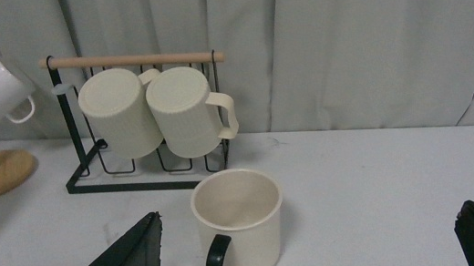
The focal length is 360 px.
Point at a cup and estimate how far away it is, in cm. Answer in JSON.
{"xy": [237, 201], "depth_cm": 43.8}
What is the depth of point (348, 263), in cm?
40.3
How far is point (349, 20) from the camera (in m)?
0.52
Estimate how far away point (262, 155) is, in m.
0.59
